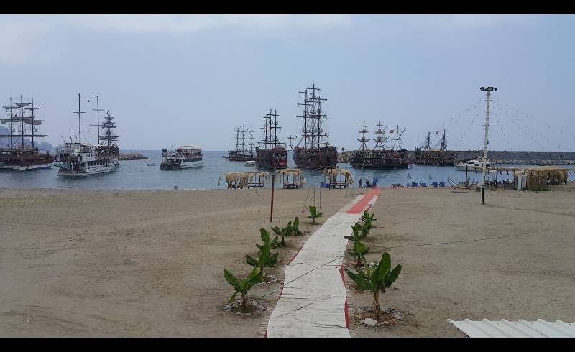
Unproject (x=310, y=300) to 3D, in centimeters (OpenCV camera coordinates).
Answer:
(43, 236, 779)

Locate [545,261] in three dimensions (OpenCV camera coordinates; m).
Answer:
(7.49, 2.47, 11.93)

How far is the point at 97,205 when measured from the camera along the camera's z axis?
26047 mm

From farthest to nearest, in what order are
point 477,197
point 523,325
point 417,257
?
1. point 477,197
2. point 417,257
3. point 523,325

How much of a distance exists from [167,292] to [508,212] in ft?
65.2

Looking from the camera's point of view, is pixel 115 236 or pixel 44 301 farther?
pixel 115 236

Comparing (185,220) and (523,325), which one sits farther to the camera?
(185,220)

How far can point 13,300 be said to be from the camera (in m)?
8.05

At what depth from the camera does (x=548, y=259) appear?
12109 mm

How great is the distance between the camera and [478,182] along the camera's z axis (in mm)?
44469

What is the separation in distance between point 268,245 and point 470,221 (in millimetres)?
12792

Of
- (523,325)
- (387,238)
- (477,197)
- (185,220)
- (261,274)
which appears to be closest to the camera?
(523,325)

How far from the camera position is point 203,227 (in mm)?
17578

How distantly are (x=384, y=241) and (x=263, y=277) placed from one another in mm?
6749

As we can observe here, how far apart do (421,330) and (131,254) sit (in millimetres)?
8937

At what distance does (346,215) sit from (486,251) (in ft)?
25.6

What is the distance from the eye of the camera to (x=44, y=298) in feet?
27.0

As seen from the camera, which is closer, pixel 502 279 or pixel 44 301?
pixel 44 301

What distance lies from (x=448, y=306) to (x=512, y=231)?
10583mm

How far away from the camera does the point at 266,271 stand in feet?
33.6

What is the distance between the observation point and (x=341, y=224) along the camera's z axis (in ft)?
56.2

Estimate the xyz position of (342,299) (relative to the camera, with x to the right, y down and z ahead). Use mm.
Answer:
(1050, 2368, 7844)

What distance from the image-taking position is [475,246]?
1400cm
